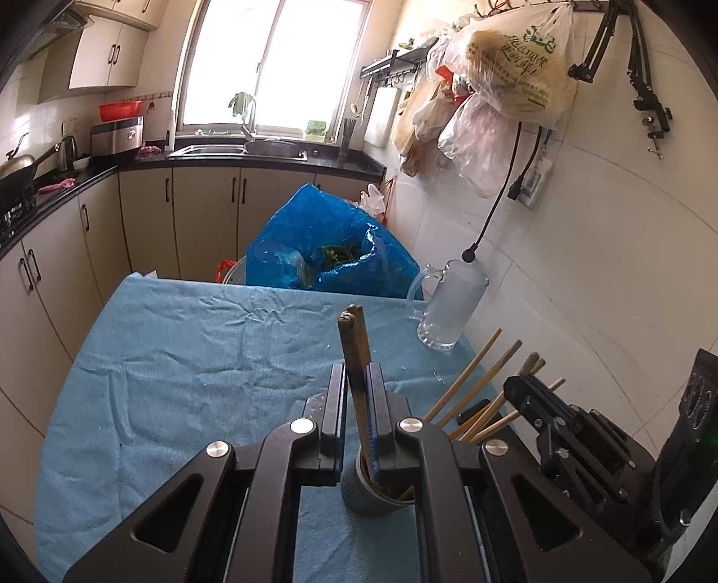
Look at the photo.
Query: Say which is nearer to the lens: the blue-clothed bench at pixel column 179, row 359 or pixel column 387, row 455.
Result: Pixel column 387, row 455.
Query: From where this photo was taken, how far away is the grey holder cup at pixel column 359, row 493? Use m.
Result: 0.210 meters.
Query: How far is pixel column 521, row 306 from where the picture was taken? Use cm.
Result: 51.5 centimeters.
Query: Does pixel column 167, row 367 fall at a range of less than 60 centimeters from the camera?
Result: Yep.
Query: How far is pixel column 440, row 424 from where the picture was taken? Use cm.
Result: 22.3 centimeters.
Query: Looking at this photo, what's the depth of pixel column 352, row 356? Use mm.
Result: 117 millimeters.
